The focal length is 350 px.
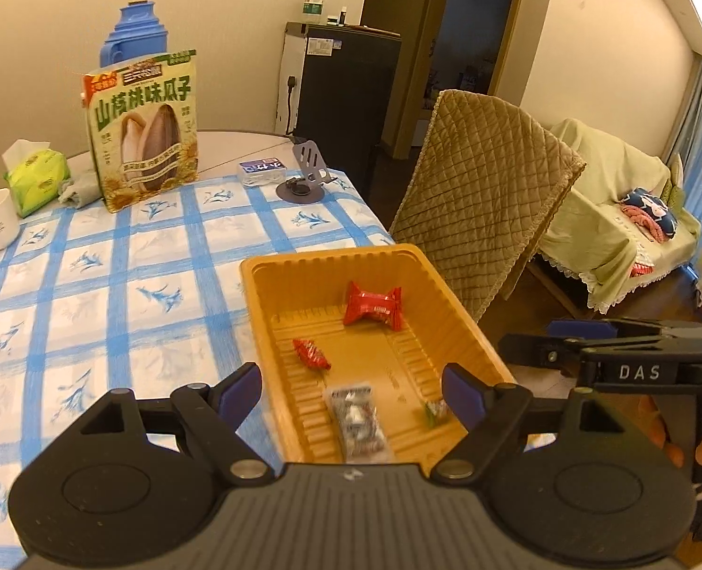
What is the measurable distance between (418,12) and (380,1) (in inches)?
12.58

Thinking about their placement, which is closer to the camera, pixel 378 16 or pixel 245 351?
pixel 245 351

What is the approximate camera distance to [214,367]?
0.333 meters

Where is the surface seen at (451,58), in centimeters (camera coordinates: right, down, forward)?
(112.1, -253.7, 325.0)

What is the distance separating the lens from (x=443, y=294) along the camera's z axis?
37.9cm

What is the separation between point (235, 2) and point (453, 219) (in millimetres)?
1006

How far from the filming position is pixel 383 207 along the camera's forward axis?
2126 mm

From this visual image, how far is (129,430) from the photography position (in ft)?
0.219

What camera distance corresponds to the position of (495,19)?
287.4 cm

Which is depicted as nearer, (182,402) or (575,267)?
(182,402)

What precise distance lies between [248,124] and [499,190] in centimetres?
92.1

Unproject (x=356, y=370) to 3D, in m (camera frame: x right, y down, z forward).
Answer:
(0.006, 0.090, 0.362)

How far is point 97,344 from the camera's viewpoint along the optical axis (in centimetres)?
31.7

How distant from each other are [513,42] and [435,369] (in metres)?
1.970

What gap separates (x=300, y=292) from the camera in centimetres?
39.5

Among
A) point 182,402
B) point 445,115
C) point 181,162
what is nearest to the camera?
point 182,402

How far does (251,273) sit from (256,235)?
0.173m

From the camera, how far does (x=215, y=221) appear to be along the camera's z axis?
1.693 feet

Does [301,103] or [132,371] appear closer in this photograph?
[132,371]

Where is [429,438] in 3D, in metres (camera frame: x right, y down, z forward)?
(0.076, 0.149, 0.314)

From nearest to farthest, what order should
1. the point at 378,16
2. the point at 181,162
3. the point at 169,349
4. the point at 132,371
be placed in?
the point at 132,371 → the point at 169,349 → the point at 181,162 → the point at 378,16

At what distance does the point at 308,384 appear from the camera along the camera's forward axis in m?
0.338

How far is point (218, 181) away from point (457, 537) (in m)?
0.669
